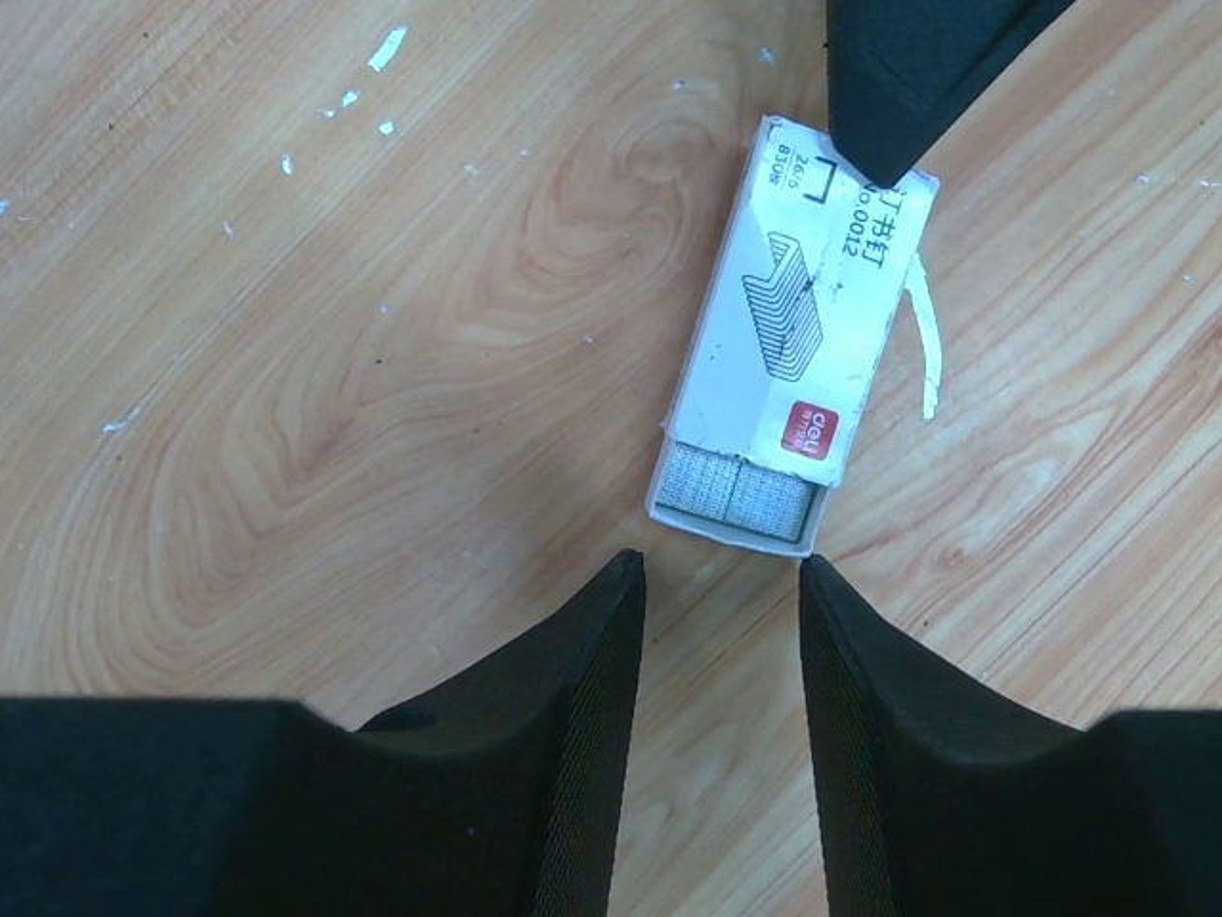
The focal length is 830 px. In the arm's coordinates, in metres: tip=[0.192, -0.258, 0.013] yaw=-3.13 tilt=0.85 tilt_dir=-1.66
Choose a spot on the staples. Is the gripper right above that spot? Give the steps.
Staples: pixel (734, 491)
Going straight down, the gripper lands at: (716, 564)
Error right in the image ≈ 0.001 m
Error up in the image ≈ 0.015 m
Image right, in the arm's axes = (cos(yaw), sin(yaw)) = (cos(-3.13), sin(-3.13)) = (-1.000, -0.012)
Image up, in the arm's axes = (-sin(yaw), cos(yaw)) = (0.012, -1.000)
Move = error right × image right + error up × image up = 0.001 × (-1.000, -0.012) + 0.015 × (0.012, -1.000) = (-0.001, -0.015) m
Target = tip + move = (0.192, -0.258) + (-0.001, -0.015) = (0.191, -0.273) m
Length of the move = √((-0.001)² + (-0.015)²) = 0.015 m
Lined up (within 0.02 m)? 0.015 < 0.02, so yes
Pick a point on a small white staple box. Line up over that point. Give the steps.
Small white staple box: pixel (799, 287)
Going straight down, the gripper lands at: (716, 564)
Error right in the image ≈ 0.011 m
Error up in the image ≈ 0.048 m
Image right, in the arm's axes = (cos(yaw), sin(yaw)) = (cos(-3.13), sin(-3.13)) = (-1.000, -0.012)
Image up, in the arm's axes = (-sin(yaw), cos(yaw)) = (0.012, -1.000)
Move = error right × image right + error up × image up = 0.011 × (-1.000, -0.012) + 0.048 × (0.012, -1.000) = (-0.010, -0.048) m
Target = tip + move = (0.192, -0.258) + (-0.010, -0.048) = (0.182, -0.306) m
Length of the move = √((-0.010)² + (-0.048)²) = 0.049 m
Lined up already (within 0.02 m)? 0.049 ≥ 0.02, so no
